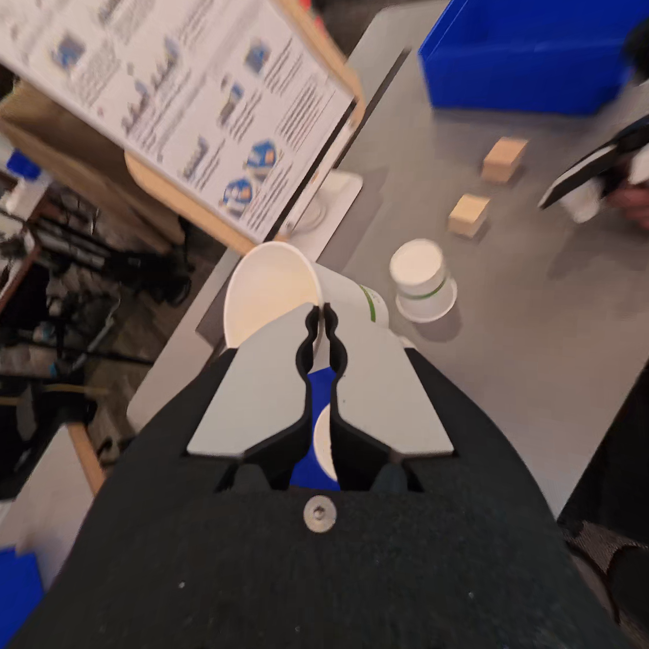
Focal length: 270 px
### Depth-wise, which is further back, pixel column 20, row 393 or the upside-down white cup @ column 423, row 281? Reply in plain English.
Looks like pixel column 20, row 393.

### Which is nearer to the camera, would you say: the white paper cup @ column 273, row 291 or the tilted poster board @ column 175, row 105? Reply in plain English.
The closer one is the white paper cup.

### Tell me the distance between the camera and the blue bin @ column 526, row 52. Give it in inches. Reply in plain English.
The camera is 14.8 inches from the blue bin @ column 526, row 52.

